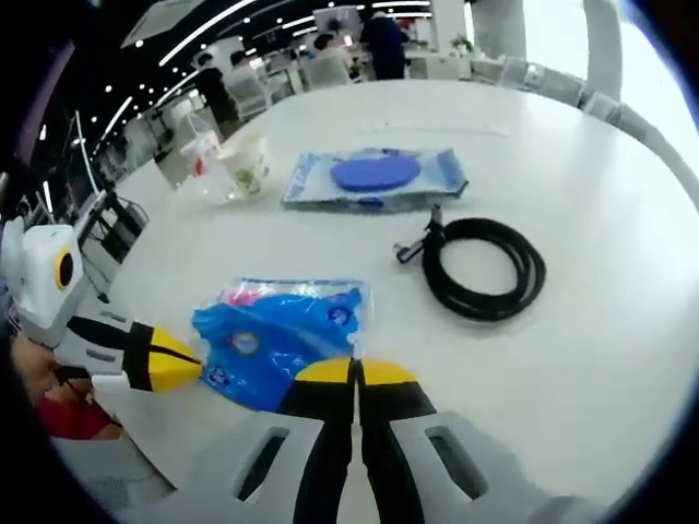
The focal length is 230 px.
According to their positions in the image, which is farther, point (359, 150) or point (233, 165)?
point (359, 150)

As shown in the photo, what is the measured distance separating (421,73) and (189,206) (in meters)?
3.084

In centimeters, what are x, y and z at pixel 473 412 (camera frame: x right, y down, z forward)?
(7.4, 9.7, 10.7)

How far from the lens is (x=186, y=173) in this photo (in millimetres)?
2898

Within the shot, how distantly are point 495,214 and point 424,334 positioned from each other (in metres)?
0.147

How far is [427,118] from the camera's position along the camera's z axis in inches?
15.23

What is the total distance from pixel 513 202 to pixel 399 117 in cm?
31.2

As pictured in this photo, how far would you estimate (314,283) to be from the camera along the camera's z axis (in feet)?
0.627

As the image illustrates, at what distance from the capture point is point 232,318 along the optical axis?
5.49 inches

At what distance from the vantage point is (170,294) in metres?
0.217

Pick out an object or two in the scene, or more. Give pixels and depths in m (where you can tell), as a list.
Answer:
- red label [199,168]: 0.254 m
- blue disc [375,175]: 0.256 m
- coiled black cable [481,268]

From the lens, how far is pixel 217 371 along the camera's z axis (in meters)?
0.137

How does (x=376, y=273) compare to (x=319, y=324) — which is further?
(x=376, y=273)

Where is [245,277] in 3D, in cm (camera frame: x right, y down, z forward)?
(-10.8, 2.1, 20.9)

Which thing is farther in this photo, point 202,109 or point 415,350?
point 202,109

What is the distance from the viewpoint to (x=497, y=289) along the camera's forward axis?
156mm

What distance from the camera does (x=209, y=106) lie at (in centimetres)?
230.8

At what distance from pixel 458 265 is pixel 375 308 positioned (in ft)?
0.251
